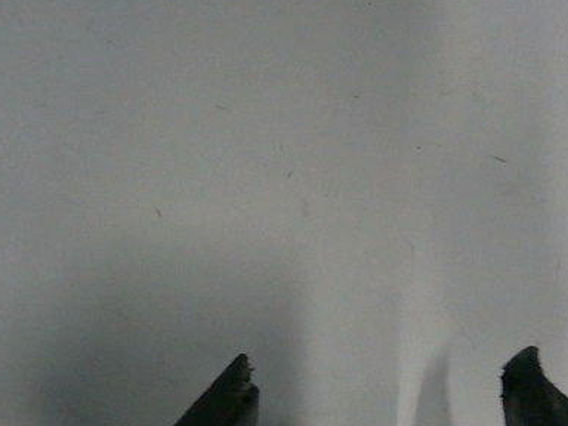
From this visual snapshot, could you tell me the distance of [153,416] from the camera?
11.8 cm

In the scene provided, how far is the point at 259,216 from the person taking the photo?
0.13m

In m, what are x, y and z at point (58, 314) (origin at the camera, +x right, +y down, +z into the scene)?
(-0.045, 0.020, 0.120)

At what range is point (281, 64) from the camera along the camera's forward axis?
5.37 inches

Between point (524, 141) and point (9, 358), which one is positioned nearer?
point (9, 358)

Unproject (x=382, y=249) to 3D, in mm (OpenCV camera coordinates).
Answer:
(22, 8, 130)

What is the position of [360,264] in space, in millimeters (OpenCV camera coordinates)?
(17, 11, 129)

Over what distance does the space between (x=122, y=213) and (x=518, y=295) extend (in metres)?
0.09

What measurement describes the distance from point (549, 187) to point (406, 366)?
56 millimetres

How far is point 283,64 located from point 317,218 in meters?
0.04

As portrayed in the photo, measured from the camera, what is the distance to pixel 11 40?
13.1cm

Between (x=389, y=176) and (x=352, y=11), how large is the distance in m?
0.04

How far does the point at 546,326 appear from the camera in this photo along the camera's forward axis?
0.13m

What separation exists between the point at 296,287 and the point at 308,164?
27 mm

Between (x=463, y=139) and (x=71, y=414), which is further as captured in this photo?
(x=463, y=139)

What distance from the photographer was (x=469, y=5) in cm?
14.5

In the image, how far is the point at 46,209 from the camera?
4.89 inches

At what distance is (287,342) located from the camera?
0.406 feet

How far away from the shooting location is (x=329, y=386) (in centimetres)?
12.3

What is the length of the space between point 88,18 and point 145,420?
0.282 feet
